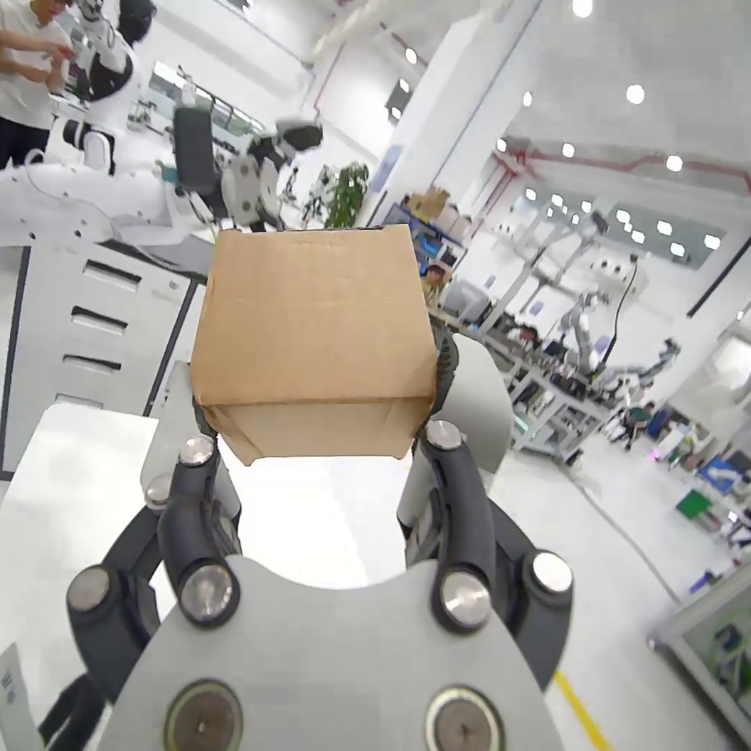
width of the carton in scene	2.9 inches
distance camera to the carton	4.2 inches
